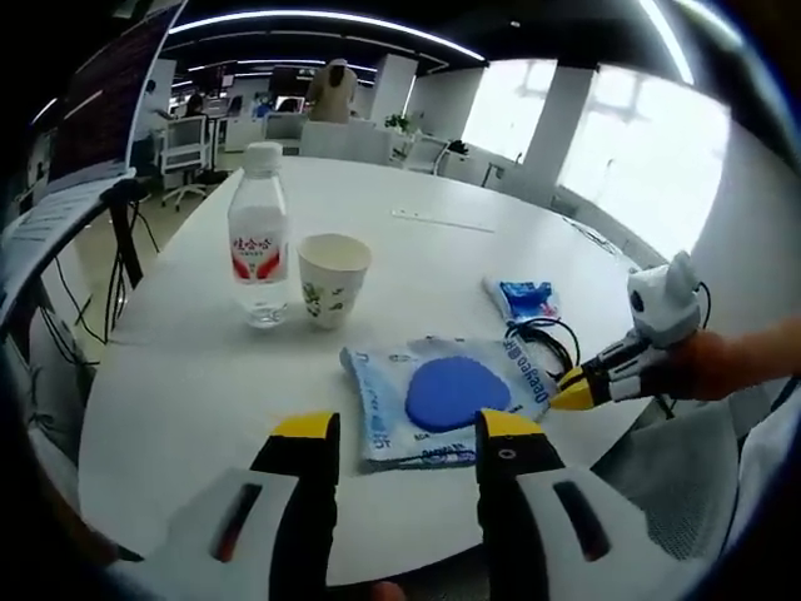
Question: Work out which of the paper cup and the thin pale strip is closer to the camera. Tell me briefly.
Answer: The paper cup is in front.

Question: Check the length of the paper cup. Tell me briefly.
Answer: I'd guess 9.9 cm.

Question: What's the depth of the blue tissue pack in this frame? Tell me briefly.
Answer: Around 39.3 cm.

